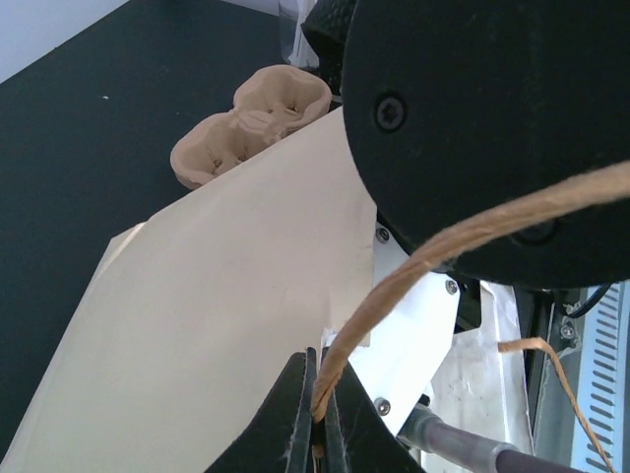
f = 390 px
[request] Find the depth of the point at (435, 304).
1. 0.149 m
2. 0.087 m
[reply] 1.
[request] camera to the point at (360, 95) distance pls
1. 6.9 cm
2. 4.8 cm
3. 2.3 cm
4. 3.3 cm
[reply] 1.
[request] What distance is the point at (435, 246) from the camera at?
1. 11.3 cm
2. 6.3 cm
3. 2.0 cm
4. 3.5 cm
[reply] 2.
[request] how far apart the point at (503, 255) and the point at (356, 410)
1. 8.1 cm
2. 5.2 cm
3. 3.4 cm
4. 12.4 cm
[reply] 3.
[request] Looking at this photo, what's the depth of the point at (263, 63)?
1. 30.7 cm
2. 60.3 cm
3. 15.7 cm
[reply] 2.
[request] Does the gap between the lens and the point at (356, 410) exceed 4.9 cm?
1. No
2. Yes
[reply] 2.
